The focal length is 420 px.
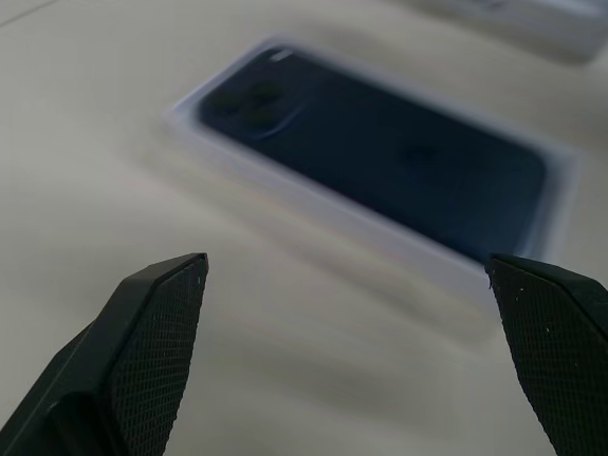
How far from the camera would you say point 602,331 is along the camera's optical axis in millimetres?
63

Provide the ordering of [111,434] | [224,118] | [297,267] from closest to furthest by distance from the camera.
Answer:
[111,434]
[297,267]
[224,118]

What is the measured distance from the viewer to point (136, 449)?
2.49 inches

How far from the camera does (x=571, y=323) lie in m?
0.069

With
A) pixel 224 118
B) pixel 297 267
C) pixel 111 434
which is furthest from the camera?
pixel 224 118

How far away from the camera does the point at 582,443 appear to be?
0.066m

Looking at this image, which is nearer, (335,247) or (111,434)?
(111,434)

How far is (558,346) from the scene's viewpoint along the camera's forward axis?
0.238 ft

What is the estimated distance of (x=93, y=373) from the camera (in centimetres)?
5.7

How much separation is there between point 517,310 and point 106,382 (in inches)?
3.10

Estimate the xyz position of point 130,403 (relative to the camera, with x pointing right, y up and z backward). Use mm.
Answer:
(-26, -26, -62)

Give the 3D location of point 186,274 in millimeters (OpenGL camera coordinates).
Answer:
(-25, -10, -88)

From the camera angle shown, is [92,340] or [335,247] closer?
[92,340]

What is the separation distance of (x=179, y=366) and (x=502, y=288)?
0.073m

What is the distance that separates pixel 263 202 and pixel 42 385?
5.21 inches

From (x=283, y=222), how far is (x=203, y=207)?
3.6 cm

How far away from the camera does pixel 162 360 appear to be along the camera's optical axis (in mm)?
73

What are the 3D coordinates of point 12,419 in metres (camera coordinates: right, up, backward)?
(-0.039, -0.025, -0.055)

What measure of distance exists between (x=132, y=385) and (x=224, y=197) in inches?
5.06

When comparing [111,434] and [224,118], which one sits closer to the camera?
[111,434]

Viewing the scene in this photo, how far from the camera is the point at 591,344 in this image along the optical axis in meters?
0.064

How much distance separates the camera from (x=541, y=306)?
7.8cm

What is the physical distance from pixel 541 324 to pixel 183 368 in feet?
0.233
